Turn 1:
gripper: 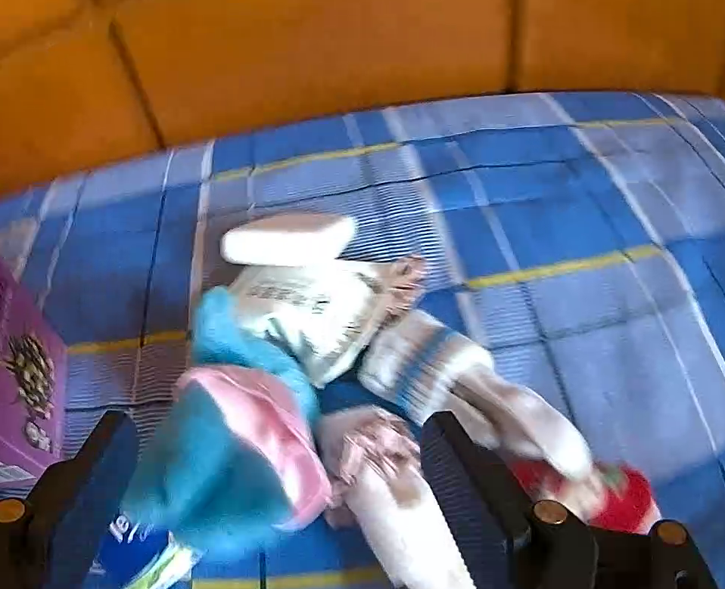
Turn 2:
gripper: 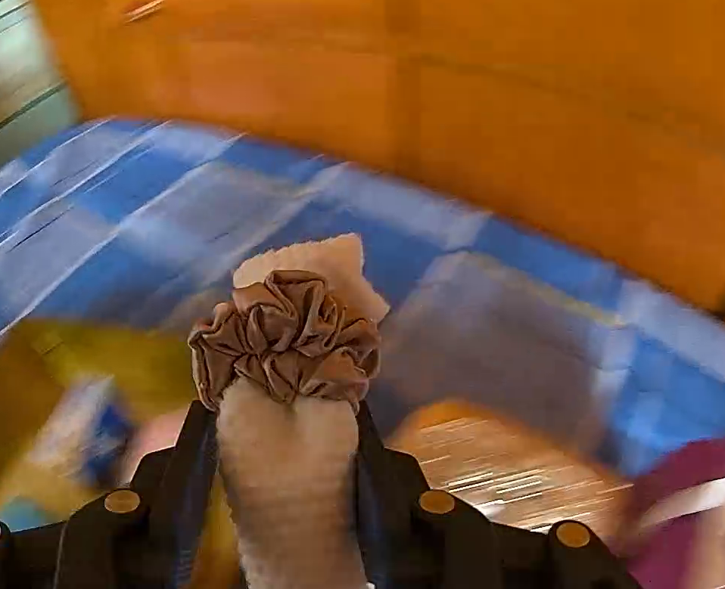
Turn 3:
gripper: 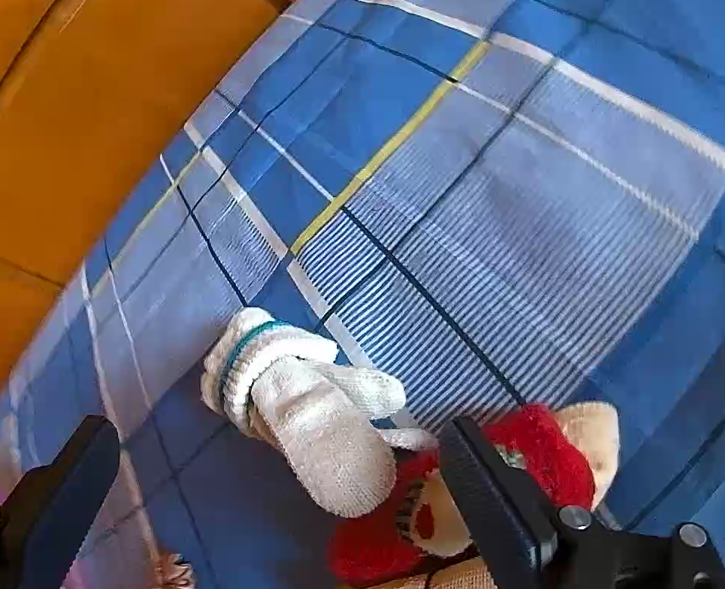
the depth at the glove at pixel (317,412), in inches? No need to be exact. The camera is 6 inches from the glove at pixel (317,412).
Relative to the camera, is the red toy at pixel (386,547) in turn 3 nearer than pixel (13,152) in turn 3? yes
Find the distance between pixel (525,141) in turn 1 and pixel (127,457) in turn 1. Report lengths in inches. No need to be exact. 15 inches or so.
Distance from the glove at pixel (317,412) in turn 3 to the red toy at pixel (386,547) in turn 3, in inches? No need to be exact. My estimate is 2 inches.
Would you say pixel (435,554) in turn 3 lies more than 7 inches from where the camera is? no
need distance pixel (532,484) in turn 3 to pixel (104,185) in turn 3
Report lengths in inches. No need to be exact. approx 18 inches
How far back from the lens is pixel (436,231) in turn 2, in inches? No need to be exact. About 18 inches.
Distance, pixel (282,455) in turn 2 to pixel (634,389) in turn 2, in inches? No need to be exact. roughly 13 inches
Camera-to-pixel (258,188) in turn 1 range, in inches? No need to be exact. Pixel (258,188) in turn 1 sits about 14 inches away.
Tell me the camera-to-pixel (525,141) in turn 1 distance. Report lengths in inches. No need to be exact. Maybe 15 inches.
